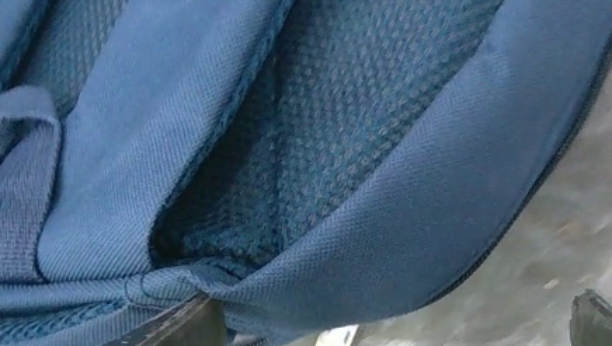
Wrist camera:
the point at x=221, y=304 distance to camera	14.7 cm
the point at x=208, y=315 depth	13.6 cm
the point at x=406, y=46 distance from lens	18.5 cm
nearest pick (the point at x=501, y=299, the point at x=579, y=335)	the point at x=579, y=335
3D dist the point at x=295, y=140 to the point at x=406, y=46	4.4 cm
